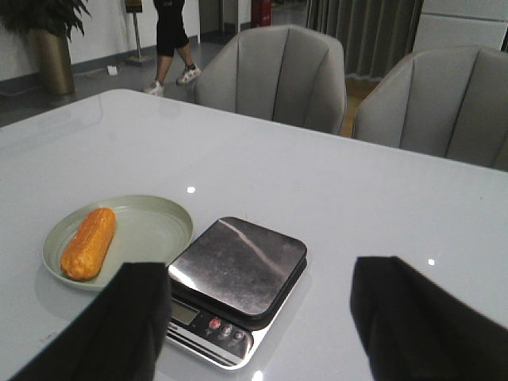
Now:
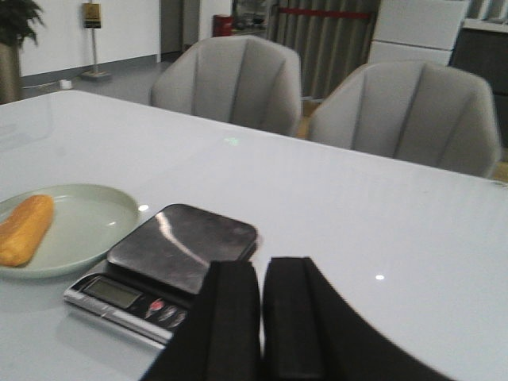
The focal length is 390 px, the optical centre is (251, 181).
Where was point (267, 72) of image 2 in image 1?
[310, 64]
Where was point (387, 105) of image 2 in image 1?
[438, 95]
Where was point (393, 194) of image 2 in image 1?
[443, 200]
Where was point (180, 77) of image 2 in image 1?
[223, 71]
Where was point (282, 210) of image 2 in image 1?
[329, 219]
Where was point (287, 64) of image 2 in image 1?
[331, 54]
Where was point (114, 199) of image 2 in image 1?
[169, 210]
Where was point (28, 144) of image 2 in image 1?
[86, 150]
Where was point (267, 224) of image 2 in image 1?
[315, 237]
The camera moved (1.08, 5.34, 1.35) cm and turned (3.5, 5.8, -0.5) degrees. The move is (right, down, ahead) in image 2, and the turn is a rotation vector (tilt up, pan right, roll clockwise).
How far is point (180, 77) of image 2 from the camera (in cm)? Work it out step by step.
Match in image 1: (223, 71)
Lens distortion: small
Without the rotation = (223, 71) rotated by (-3.5, -5.8, 0.5) degrees = (184, 95)
Parallax in y = 95 - 77 = 18 px
Pixels from centre = 95 - 181 = -86 px
Depth = (focal length · move down - pixels from centre · move ahead) / parallax = (390 · 5.34 - (-86) · 1.35) / 18 = (2082.6 - (-116.1)) / 18 = 2198.7 / 18 = 122.1 cm
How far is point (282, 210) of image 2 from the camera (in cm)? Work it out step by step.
Match in image 1: (329, 219)
Lens distortion: small
Without the rotation = (329, 219) rotated by (-3.5, -5.8, 0.5) degrees = (289, 243)
Parallax in y = 243 - 210 = 33 px
Pixels from centre = 243 - 181 = 62 px
Depth = (focal length · move down - pixels from centre · move ahead) / parallax = (390 · 5.34 - 62 · 1.35) / 33 = (2082.6 - 83.7) / 33 = 1998.9 / 33 = 60.6 cm
